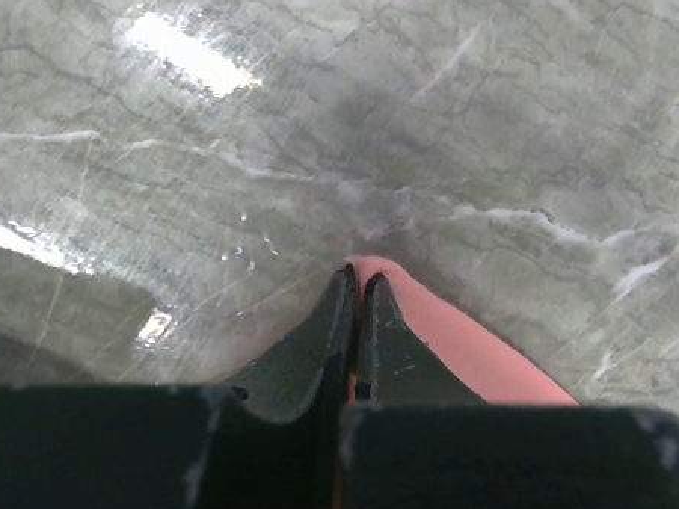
depth of the spot at pixel x=616, y=49
6.8 inches
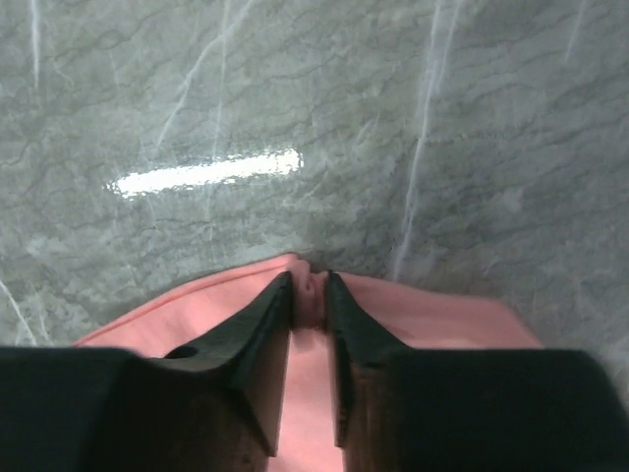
depth of the spot at pixel x=570, y=334
5.8 inches
